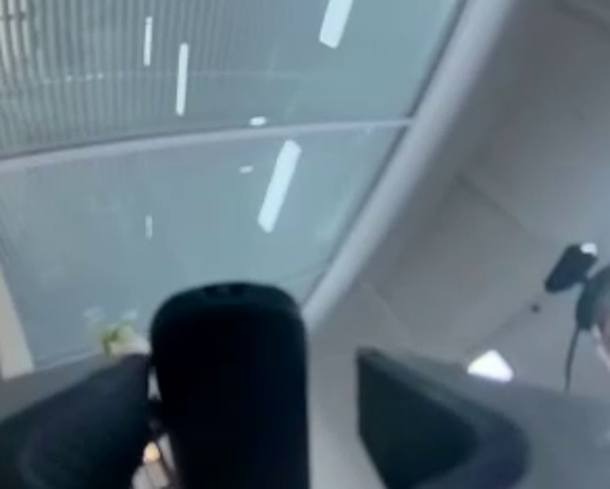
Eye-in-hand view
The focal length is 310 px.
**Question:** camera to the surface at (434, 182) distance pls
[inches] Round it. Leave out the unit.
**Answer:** 87

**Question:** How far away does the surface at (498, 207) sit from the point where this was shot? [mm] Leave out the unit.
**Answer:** 2285

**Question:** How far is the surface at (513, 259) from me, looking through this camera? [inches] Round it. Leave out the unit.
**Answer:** 90

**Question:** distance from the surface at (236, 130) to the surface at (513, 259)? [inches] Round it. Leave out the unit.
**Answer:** 93

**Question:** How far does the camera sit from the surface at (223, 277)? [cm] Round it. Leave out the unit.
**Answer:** 146

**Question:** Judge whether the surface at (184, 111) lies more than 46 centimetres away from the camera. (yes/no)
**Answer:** yes

